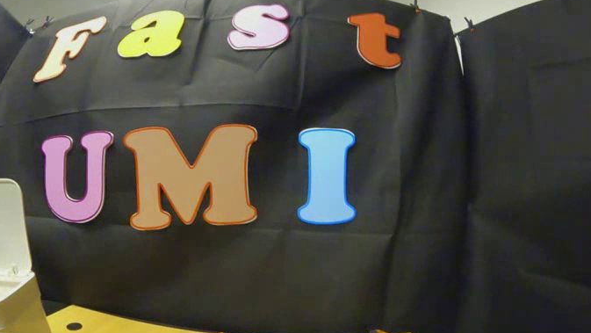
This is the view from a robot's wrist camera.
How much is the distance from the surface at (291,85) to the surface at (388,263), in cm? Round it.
61 centimetres

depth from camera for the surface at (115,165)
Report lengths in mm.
734 millimetres

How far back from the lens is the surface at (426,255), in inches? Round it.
29 inches

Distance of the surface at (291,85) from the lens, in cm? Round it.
79 centimetres

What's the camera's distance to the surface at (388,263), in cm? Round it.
72 centimetres

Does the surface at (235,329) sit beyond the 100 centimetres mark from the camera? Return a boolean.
False

